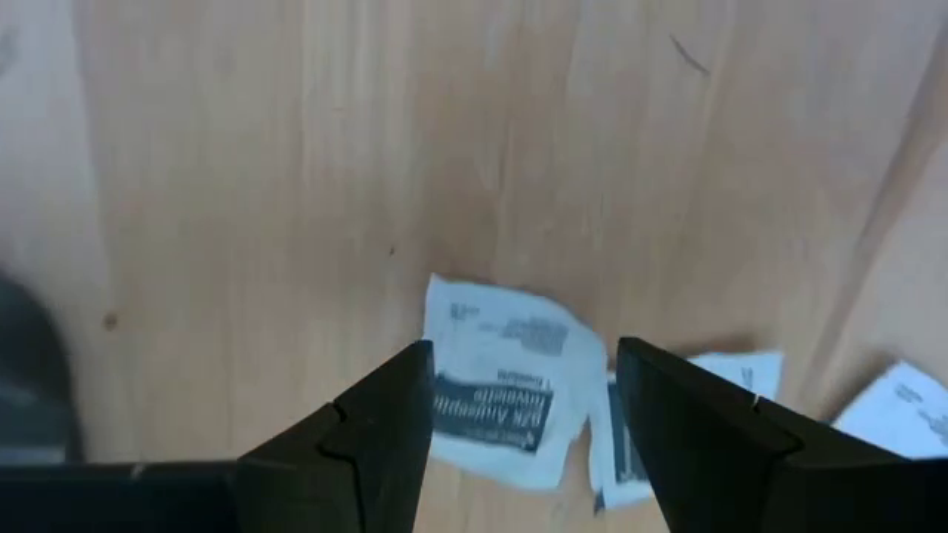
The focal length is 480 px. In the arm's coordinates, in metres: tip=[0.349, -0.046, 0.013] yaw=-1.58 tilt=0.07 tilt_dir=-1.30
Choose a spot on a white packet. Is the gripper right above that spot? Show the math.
White packet: at (519, 354)
Going straight down, the gripper lands at: (514, 329)
Error right in the image ≈ 0.001 m
Error up in the image ≈ -0.007 m
Image right, in the arm's axes = (cos(yaw), sin(yaw)) = (cos(-1.58), sin(-1.58)) = (-0.009, -1.000)
Image up, in the arm's axes = (-sin(yaw), cos(yaw)) = (1.000, -0.009)
Move = error right × image right + error up × image up = 0.001 × (-0.009, -1.000) + (-0.007) × (1.000, -0.009) = (-0.007, -0.001) m
Target = tip + move = (0.349, -0.046) + (-0.007, -0.001) = (0.342, -0.047) m
Length of the move = √((-0.007)² + (-0.001)²) = 0.007 m
Lined up (within 0.02 m)? 0.007 < 0.02, so yes
